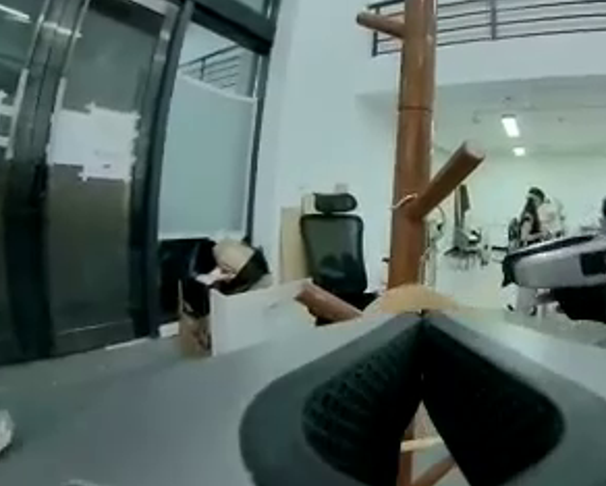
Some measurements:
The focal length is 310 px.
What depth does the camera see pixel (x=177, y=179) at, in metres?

2.644 metres.

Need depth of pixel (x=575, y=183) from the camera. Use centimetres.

387.6 centimetres.

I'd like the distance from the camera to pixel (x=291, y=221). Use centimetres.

315.5 centimetres.

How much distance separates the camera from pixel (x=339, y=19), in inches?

122.8 inches.

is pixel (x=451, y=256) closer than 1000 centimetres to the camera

Yes.

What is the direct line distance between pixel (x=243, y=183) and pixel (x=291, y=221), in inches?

23.0 inches.

